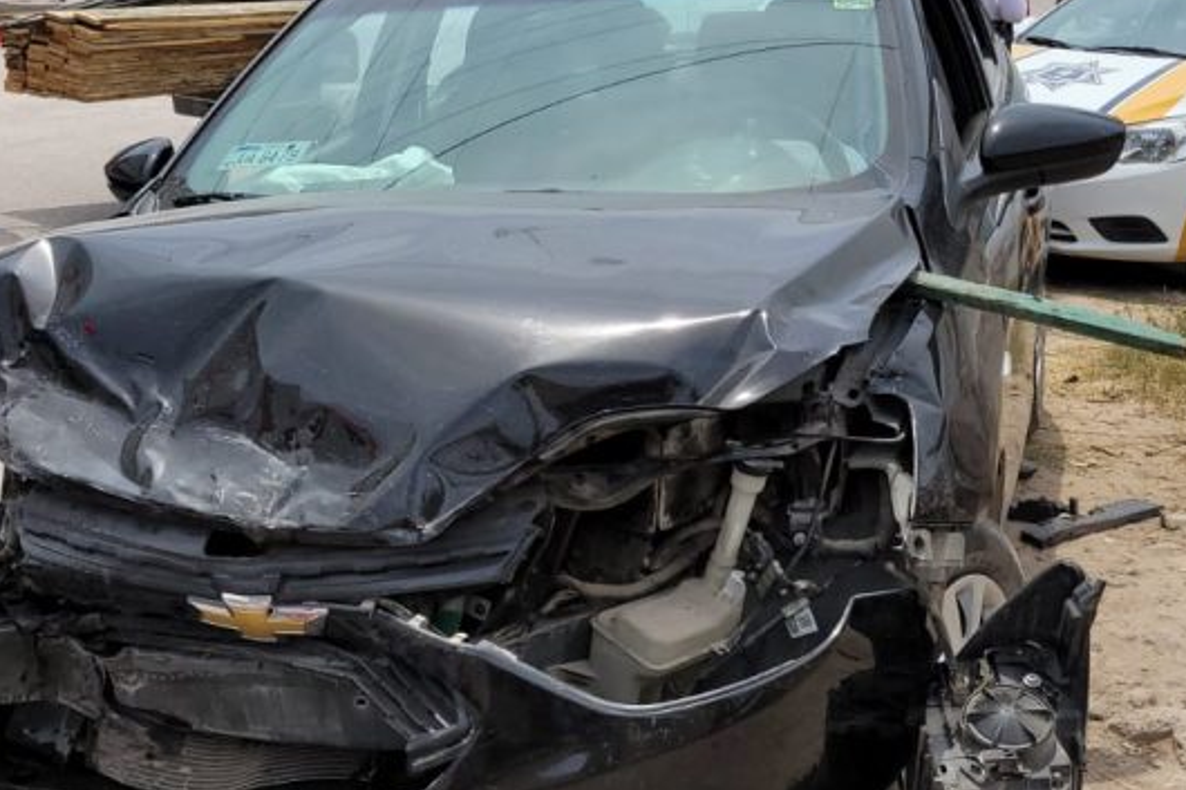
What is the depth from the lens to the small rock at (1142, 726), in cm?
419.1
